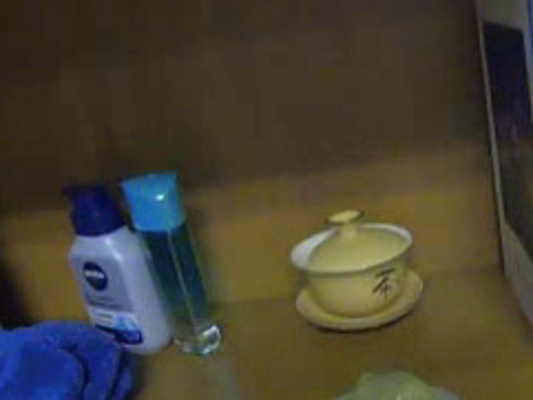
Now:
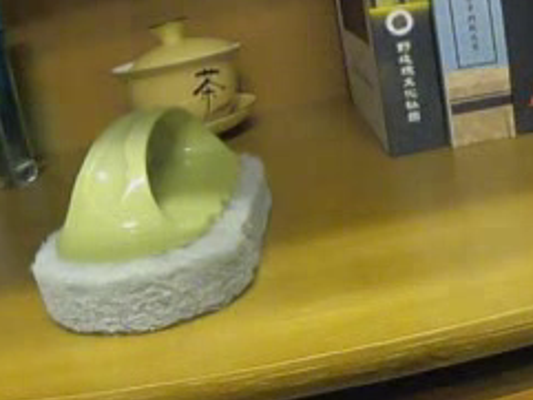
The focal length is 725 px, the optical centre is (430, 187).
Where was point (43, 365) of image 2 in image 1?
out of view
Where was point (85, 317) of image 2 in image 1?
out of view
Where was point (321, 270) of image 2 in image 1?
out of view
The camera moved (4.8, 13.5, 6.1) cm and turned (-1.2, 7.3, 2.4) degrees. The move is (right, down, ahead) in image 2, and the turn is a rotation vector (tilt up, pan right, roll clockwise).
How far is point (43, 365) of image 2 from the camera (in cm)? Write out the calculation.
Same point in image 1: out of view, so can't triangulate
Estimated depth ≈ 19.5 cm
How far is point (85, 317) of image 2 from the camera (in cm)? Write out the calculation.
Same point in image 1: out of view, so can't triangulate
Estimated depth ≈ 20.9 cm
